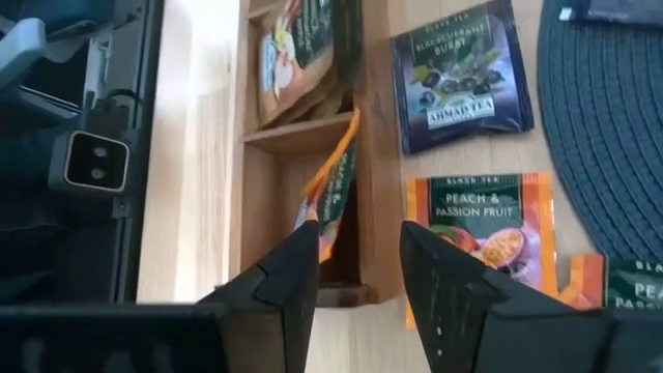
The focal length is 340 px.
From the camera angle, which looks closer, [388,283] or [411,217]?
[388,283]

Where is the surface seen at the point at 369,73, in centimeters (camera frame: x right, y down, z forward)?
(1.8, -5.3, 15.9)

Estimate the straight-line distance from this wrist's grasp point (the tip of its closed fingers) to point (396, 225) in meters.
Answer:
0.06

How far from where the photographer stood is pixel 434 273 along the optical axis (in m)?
0.08

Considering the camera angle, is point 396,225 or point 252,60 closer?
point 396,225

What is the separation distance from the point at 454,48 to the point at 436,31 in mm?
16

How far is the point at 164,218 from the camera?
0.887 ft

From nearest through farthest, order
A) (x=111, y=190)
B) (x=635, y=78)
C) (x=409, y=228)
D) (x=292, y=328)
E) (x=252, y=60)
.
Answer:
(x=292, y=328), (x=409, y=228), (x=635, y=78), (x=252, y=60), (x=111, y=190)

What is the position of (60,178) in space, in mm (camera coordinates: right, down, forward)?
(-198, -5, 245)

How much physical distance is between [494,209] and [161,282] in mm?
239

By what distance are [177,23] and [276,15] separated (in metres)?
0.19

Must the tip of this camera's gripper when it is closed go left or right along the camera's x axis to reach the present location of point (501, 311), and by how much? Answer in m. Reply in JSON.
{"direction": "right", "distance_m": 0.019}

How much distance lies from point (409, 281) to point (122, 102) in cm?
32.3

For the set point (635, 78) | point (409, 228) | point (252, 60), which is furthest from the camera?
point (252, 60)

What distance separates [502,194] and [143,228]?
27.1cm

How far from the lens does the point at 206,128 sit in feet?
0.88

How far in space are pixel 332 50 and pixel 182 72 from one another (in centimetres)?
21.2

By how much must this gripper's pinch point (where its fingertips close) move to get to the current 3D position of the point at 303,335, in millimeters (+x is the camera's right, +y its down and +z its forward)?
(-17, 16, -31)

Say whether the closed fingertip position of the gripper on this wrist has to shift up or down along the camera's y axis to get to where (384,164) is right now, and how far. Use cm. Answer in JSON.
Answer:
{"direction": "up", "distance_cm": 2.9}

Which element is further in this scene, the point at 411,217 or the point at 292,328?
the point at 411,217

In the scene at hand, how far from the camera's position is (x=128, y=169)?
28.4 centimetres

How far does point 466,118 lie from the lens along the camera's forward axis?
0.549ft

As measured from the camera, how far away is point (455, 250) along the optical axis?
8.3cm

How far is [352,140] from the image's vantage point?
0.15 m

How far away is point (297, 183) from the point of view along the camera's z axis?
208 mm

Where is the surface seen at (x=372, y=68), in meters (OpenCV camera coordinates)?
(0.020, -0.056, 0.162)

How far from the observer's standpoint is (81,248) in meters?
0.34
